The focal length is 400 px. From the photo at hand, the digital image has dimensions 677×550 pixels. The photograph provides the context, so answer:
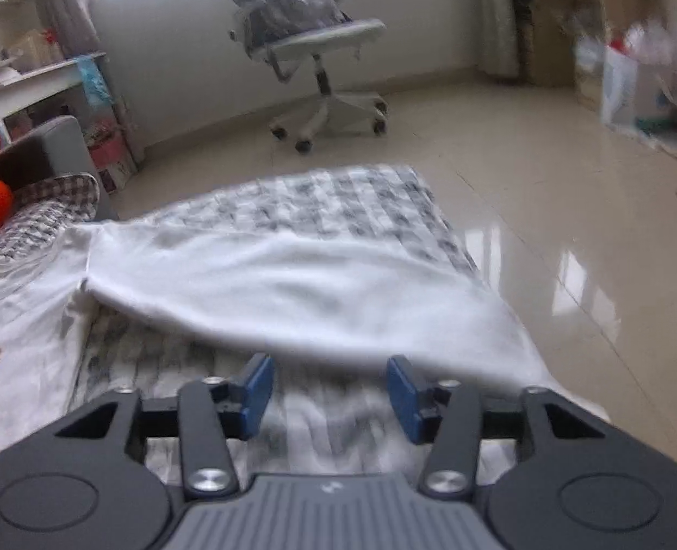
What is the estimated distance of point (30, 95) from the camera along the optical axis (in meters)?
1.12

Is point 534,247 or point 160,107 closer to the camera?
point 534,247

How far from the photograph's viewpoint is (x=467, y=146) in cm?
136.4

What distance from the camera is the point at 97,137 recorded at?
5.842 feet

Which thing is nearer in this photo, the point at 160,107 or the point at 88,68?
the point at 88,68

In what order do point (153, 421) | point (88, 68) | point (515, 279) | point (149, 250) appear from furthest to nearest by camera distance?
point (88, 68)
point (515, 279)
point (149, 250)
point (153, 421)

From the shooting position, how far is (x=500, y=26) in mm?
1721

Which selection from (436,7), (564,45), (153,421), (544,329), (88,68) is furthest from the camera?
(436,7)

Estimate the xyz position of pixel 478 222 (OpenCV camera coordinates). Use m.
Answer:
(0.357, -0.132, 0.983)

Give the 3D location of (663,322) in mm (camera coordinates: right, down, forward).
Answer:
(628, 95, 593)

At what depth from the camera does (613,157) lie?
1115mm

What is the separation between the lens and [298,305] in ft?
0.74

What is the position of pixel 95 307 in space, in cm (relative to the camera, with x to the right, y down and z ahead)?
(-17.1, 2.4, 24.9)

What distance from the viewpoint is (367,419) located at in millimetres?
161

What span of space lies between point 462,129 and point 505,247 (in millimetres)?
819

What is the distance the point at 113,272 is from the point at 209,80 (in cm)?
205.7

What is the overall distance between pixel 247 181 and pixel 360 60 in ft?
3.52

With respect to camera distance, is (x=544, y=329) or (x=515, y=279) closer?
(x=544, y=329)

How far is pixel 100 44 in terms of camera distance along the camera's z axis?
162.2 centimetres

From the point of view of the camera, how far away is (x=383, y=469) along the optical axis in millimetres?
141

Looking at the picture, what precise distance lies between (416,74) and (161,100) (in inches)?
57.19

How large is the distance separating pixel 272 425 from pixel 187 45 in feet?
7.40

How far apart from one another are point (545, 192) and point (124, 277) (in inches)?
42.93
